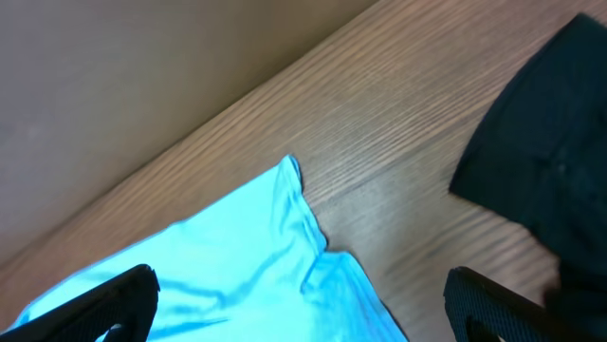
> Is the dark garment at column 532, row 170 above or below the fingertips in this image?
Above
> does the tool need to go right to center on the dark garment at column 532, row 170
Yes
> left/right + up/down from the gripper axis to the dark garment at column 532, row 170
Right by 21.1 centimetres / down by 4.6 centimetres
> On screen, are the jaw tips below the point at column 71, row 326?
No
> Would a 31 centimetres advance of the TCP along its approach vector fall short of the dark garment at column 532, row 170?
No
